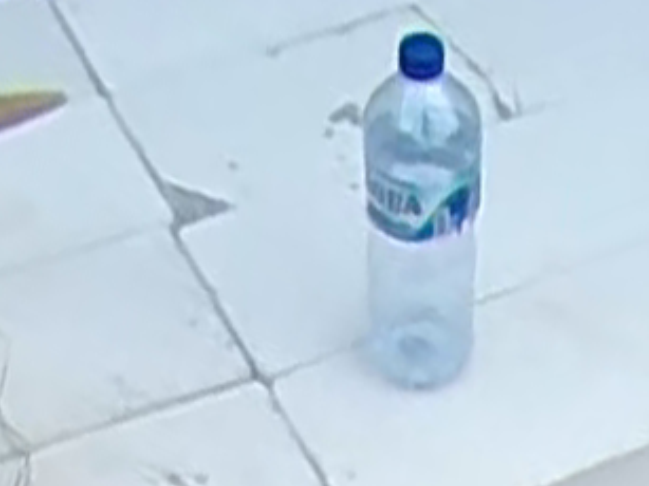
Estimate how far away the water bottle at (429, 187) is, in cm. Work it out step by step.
Edge pixels: (423, 29), (420, 390)
True size ~ 27.6 cm
Size in the image = sqrt((423 - 420)**2 + (390 - 29)**2) = 361 px
Focal length ~ 1630 px
Distance = focal length * true size / size in the image = 1630 * 27.6 / 361 = 124.6 cm
